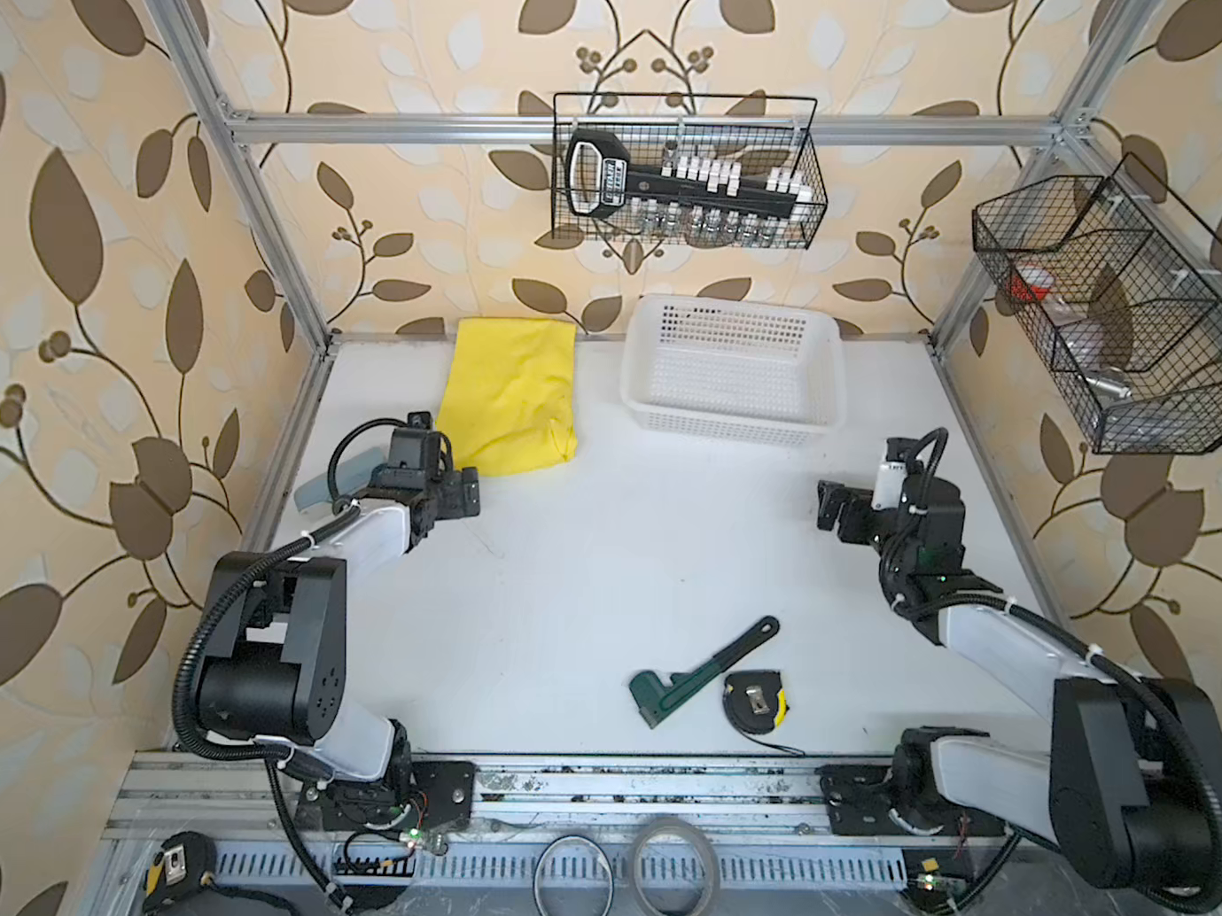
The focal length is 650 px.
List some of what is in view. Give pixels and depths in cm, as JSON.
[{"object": "white plastic basket", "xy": [714, 367], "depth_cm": 118.7}]
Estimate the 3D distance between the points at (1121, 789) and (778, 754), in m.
0.43
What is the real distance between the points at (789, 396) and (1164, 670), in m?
0.60
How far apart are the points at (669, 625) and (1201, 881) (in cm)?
57.5
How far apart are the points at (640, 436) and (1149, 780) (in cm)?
75.6
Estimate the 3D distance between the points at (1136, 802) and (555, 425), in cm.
76.9
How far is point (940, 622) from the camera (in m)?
0.63
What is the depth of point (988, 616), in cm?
58.2
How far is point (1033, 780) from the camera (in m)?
0.51
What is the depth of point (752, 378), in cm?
117.1
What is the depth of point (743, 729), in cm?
79.5
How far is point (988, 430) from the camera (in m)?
1.15
